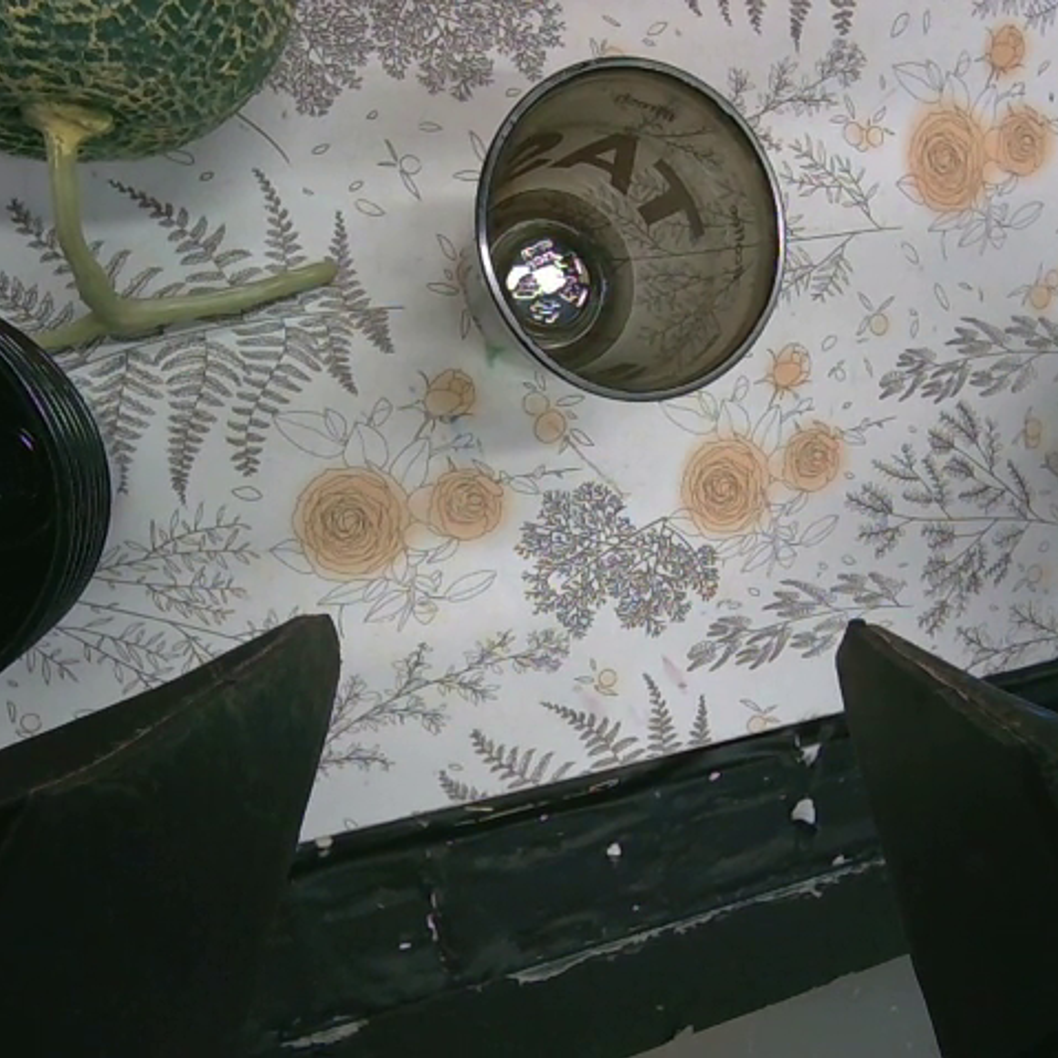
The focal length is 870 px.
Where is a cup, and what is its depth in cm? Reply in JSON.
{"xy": [626, 255], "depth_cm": 31.9}
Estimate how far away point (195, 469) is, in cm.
28.7
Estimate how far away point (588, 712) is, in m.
0.345
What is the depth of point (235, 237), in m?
0.282
